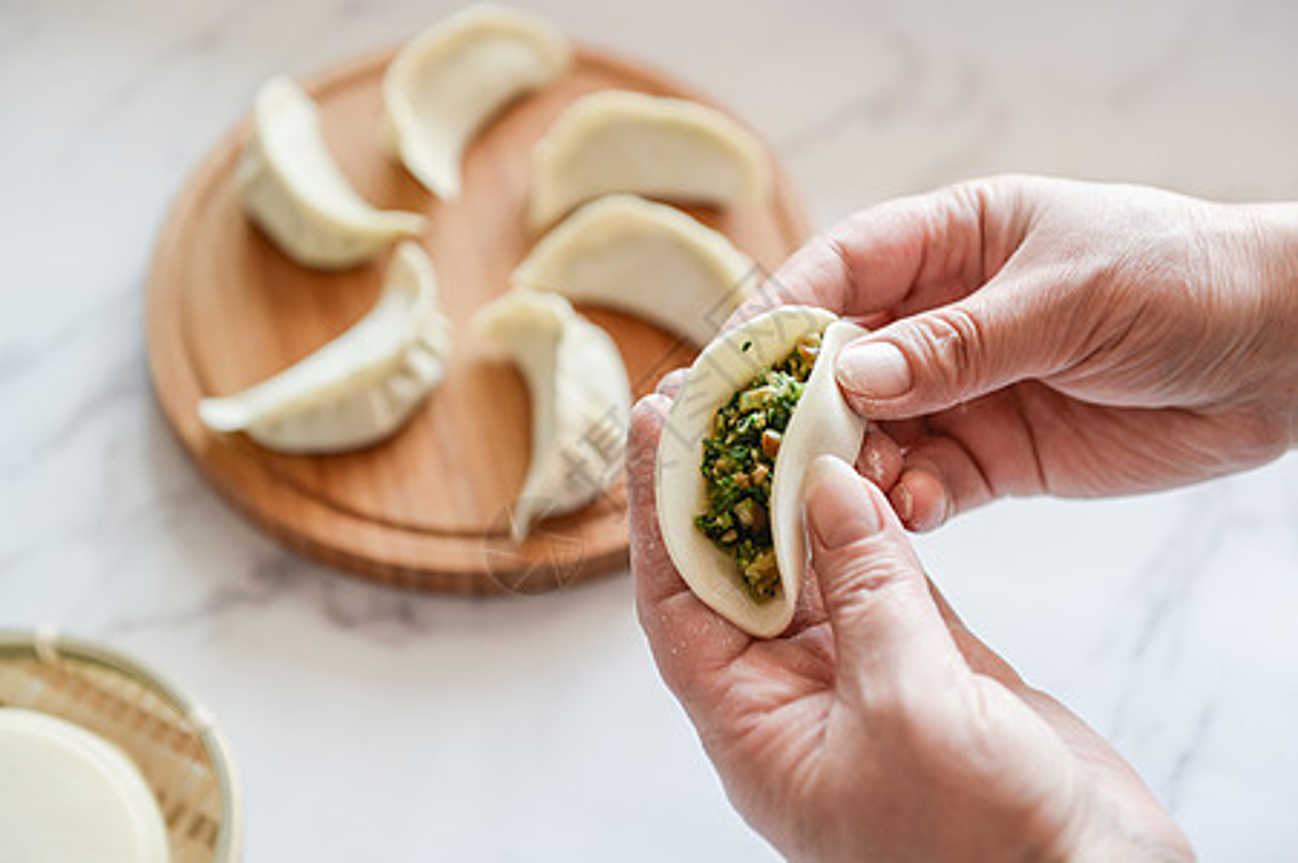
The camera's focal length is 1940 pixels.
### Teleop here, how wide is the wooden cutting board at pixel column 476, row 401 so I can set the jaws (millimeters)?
226mm

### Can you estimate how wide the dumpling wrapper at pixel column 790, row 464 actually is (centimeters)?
5.0cm

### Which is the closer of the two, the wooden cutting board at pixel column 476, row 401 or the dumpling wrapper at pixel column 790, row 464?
the dumpling wrapper

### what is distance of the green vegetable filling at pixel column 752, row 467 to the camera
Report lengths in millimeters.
507mm

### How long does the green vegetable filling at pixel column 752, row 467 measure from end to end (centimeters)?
6.9cm

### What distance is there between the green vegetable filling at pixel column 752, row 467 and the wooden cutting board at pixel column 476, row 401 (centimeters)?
17.8cm

